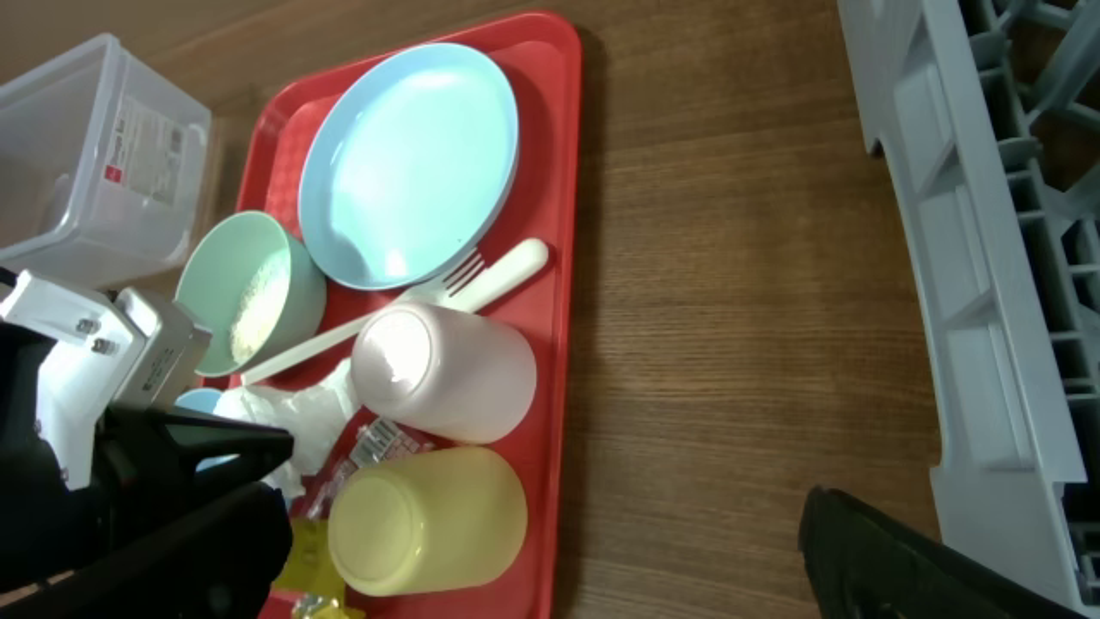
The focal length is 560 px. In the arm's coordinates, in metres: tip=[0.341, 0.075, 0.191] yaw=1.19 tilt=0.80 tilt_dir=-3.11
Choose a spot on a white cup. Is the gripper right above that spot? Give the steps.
White cup: at (444, 375)
Where the gripper would land: (703, 487)
Error right in the picture ≈ -0.102 m
Error up in the picture ≈ 0.050 m
Picture right, in the arm's axes = (cos(yaw), sin(yaw)) = (cos(1.19), sin(1.19)) = (0.372, 0.928)
Picture up, in the arm's axes = (-sin(yaw), cos(yaw)) = (-0.928, 0.372)
Move = error right · picture right + error up · picture up = -0.102 · (0.372, 0.928) + 0.050 · (-0.928, 0.372) = (-0.084, -0.076) m
Target = tip + move = (0.341, 0.075) + (-0.084, -0.076) = (0.257, -0.001) m
Length of the move = √((-0.084)² + (-0.076)²) = 0.113 m
Lined up (within 0.02 m)? 0.113 ≥ 0.02, so no
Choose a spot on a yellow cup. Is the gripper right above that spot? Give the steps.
Yellow cup: at (430, 509)
Where the gripper would land: (703, 487)
Error right in the picture ≈ -0.106 m
Error up in the picture ≈ -0.009 m
Picture right, in the arm's axes = (cos(yaw), sin(yaw)) = (cos(1.19), sin(1.19)) = (0.372, 0.928)
Picture up, in the arm's axes = (-sin(yaw), cos(yaw)) = (-0.928, 0.372)
Move = error right · picture right + error up · picture up = -0.106 · (0.372, 0.928) + (-0.009) · (-0.928, 0.372) = (-0.031, -0.102) m
Target = tip + move = (0.341, 0.075) + (-0.031, -0.102) = (0.310, -0.027) m
Length of the move = √((-0.031)² + (-0.102)²) = 0.107 m
Lined up (within 0.02 m)? 0.107 ≥ 0.02, so no
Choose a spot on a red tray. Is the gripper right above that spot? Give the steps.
Red tray: at (533, 43)
Where the gripper would land: (703, 487)
Error right in the picture ≈ -0.093 m
Error up in the picture ≈ 0.294 m
Picture right, in the arm's axes = (cos(yaw), sin(yaw)) = (cos(1.19), sin(1.19)) = (0.372, 0.928)
Picture up, in the arm's axes = (-sin(yaw), cos(yaw)) = (-0.928, 0.372)
Move = error right · picture right + error up · picture up = -0.093 · (0.372, 0.928) + 0.294 · (-0.928, 0.372) = (-0.307, 0.023) m
Target = tip + move = (0.341, 0.075) + (-0.307, 0.023) = (0.034, 0.098) m
Length of the move = √((-0.307)² + 0.023²) = 0.308 m
Lined up (within 0.02 m)? 0.308 ≥ 0.02, so no
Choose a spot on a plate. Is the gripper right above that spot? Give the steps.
Plate: at (409, 162)
Where the gripper would land: (703, 487)
Error right in the picture ≈ -0.192 m
Error up in the picture ≈ 0.224 m
Picture right, in the arm's axes = (cos(yaw), sin(yaw)) = (cos(1.19), sin(1.19)) = (0.372, 0.928)
Picture up, in the arm's axes = (-sin(yaw), cos(yaw)) = (-0.928, 0.372)
Move = error right · picture right + error up · picture up = -0.192 · (0.372, 0.928) + 0.224 · (-0.928, 0.372) = (-0.279, -0.095) m
Target = tip + move = (0.341, 0.075) + (-0.279, -0.095) = (0.062, -0.020) m
Length of the move = √((-0.279)² + (-0.095)²) = 0.295 m
Lined up (within 0.02 m)? 0.295 ≥ 0.02, so no
